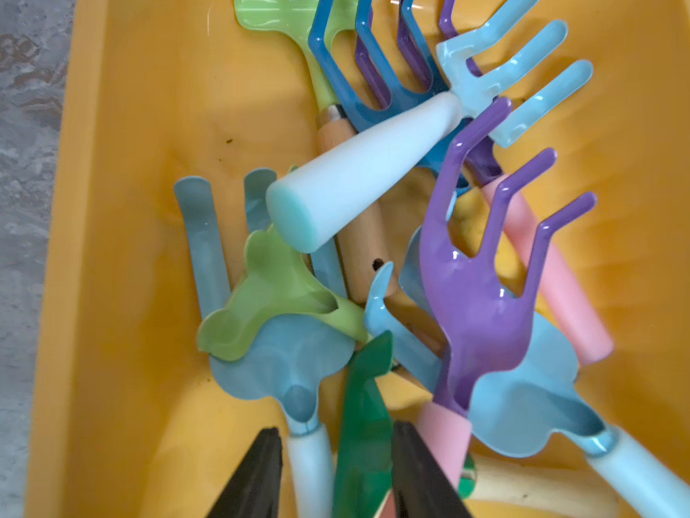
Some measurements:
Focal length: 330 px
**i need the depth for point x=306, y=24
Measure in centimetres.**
About 16.1 centimetres

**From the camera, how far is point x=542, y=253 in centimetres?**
About 13.9 centimetres

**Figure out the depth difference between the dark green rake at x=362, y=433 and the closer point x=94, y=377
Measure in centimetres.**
About 4.2 centimetres

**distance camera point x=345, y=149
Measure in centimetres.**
About 11.5 centimetres

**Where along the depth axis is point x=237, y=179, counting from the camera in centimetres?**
About 15.4 centimetres

